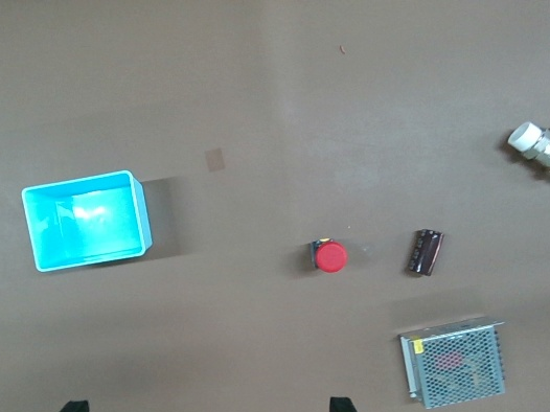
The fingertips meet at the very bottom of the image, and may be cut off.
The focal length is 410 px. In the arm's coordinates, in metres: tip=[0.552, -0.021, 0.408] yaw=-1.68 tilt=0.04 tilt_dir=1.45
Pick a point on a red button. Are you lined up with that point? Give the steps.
Red button: pixel (330, 255)
Going straight down, the gripper lands at: (243, 273)
Offset right in the image ≈ 0.109 m
Offset up in the image ≈ 0.031 m
Image right, in the arm's axes = (cos(yaw), sin(yaw)) = (cos(-1.68), sin(-1.68)) = (-0.109, -0.994)
Image up, in the arm's axes = (-sin(yaw), cos(yaw)) = (0.994, -0.109)
Move = offset right × image right + offset up × image up = 0.109 × (-0.109, -0.994) + 0.031 × (0.994, -0.109) = (0.019, -0.112) m
Goal = tip + move = (0.552, -0.021) + (0.019, -0.112) = (0.571, -0.133) m
Distance to move = √(0.019² + (-0.112)²) = 0.114 m
Lined up (within 0.02 m)? 0.114 ≥ 0.02, so no
